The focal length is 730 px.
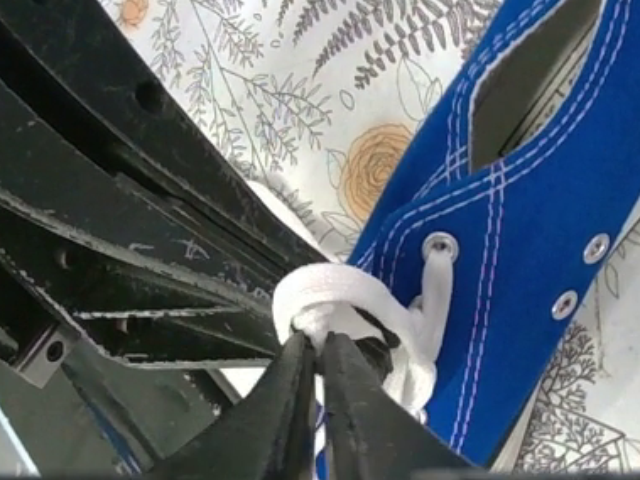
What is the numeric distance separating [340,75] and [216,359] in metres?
0.143

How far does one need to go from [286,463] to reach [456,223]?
0.361 ft

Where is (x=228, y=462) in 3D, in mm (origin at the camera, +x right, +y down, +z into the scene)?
(-10, 25, 81)

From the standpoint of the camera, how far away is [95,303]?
0.184m

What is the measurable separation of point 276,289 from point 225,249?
0.051 feet

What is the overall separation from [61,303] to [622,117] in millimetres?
144

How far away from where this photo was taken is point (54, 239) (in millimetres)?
175

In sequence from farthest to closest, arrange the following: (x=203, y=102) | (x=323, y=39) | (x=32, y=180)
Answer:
1. (x=203, y=102)
2. (x=323, y=39)
3. (x=32, y=180)

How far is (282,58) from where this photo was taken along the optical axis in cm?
30.7

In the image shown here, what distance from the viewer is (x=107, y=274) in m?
0.186

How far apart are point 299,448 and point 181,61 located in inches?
11.27

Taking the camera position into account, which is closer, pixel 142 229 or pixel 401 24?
pixel 142 229

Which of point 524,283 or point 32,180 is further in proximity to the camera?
point 524,283

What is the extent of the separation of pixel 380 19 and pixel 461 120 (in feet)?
0.338

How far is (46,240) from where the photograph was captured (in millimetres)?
173

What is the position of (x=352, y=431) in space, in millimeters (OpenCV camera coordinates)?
(4, 24, 92)

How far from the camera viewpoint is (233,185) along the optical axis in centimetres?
16.8

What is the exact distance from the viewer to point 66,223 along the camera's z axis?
150mm

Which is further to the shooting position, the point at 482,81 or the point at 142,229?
the point at 482,81

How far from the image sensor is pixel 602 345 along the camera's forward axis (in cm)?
22.5

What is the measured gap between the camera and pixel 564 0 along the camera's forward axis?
0.570 ft

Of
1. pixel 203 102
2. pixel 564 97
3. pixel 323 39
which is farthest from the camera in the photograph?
pixel 203 102

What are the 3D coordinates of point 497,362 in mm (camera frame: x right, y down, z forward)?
(47, 33, 194)
